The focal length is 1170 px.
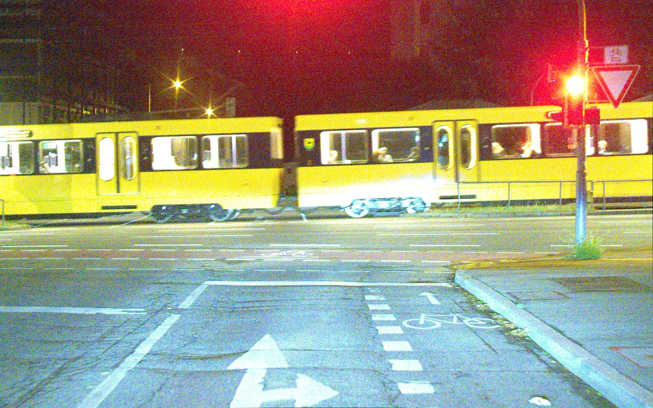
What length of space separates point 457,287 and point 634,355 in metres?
6.76

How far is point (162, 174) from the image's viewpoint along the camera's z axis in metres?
38.6

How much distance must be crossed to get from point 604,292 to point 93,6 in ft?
229

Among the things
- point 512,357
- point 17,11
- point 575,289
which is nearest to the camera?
point 512,357

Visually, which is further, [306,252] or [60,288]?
[306,252]

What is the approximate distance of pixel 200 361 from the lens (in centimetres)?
942

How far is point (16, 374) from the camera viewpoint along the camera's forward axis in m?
8.58

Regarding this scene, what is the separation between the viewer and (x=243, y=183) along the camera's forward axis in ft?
126

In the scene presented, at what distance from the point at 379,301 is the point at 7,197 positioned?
28.0 meters

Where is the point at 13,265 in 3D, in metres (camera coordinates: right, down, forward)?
(-5.17, 1.08, 19.42)

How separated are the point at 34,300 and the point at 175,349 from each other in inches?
162

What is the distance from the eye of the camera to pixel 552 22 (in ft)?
218

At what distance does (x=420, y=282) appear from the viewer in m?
16.3

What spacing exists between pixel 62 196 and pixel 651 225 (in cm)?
1938

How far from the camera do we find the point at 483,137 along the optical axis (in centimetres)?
3753

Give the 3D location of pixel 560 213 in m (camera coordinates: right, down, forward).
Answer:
(6.96, 0.38, 34.34)

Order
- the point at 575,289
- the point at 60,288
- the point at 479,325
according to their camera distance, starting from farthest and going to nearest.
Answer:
the point at 60,288 > the point at 575,289 > the point at 479,325

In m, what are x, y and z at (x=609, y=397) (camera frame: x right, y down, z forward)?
(1.92, 1.33, 7.86)

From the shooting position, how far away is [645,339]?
381 inches

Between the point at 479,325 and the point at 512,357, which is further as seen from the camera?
the point at 479,325

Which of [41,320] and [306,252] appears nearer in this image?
[41,320]

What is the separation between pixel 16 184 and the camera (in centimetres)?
3920

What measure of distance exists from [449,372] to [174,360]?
7.27 ft
